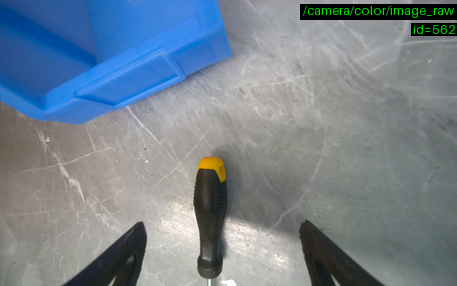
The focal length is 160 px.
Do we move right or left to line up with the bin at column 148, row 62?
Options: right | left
left
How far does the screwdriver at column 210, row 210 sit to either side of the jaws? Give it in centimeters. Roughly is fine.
Left 1 cm
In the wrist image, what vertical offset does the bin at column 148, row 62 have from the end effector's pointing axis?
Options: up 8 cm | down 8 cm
up 8 cm
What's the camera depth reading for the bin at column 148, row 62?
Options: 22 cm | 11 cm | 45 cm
11 cm
